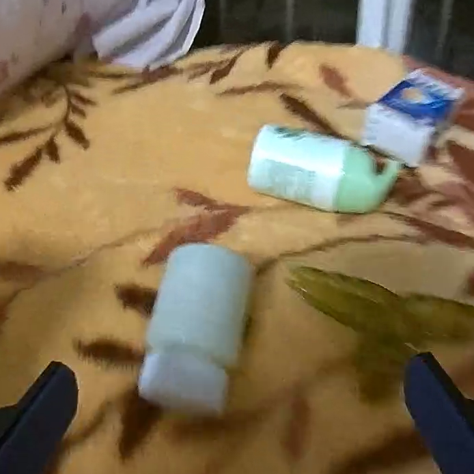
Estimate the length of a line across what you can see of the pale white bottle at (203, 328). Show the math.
True span ≈ 4.1 cm
Edge pixels: (149, 318), (243, 337)
Span in pixels = √((243 - 149)² + (337 - 318)²) = 96 px
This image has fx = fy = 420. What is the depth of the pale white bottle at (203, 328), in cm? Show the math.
Distance = focal length × true span / span in pixels = 420 × 4.1 / 96 = 17.9 cm
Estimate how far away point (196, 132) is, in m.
0.34
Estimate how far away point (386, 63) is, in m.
0.36
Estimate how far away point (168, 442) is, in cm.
16.8
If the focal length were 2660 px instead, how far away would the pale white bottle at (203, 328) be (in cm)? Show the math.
Distance = focal length × true span / span in pixels = 2660 × 4.1 / 96 = 113.6 cm
